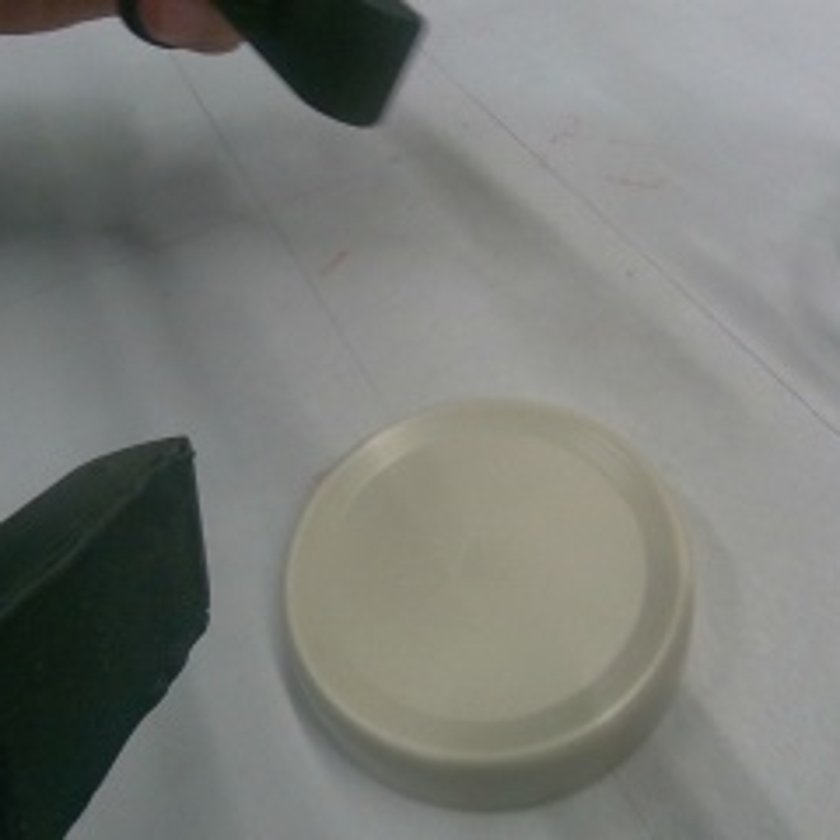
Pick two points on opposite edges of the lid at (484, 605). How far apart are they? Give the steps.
Real size ~ 7.8 cm
Opposite edges: (281, 605), (691, 605)
Size in pixels = 691 - 281 = 410 px
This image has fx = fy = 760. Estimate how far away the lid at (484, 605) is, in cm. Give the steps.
Depth = focal length * real size / size in pixels = 760 * 7.8 / 410 = 14.5 cm
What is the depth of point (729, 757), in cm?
14.3
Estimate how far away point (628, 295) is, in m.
0.222
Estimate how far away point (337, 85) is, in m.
0.119
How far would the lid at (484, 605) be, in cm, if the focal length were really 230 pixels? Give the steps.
Depth = focal length * real size / size in pixels = 230 * 7.8 / 410 = 4.4 cm
